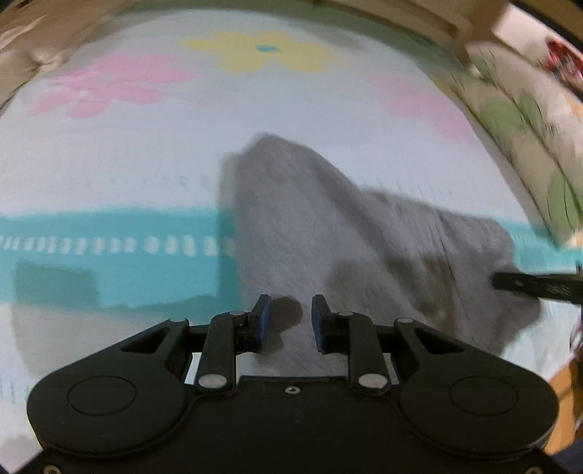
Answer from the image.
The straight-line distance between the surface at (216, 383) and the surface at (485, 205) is 47 cm.
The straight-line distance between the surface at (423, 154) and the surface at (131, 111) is 43 cm.
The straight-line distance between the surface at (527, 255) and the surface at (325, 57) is 56 cm.
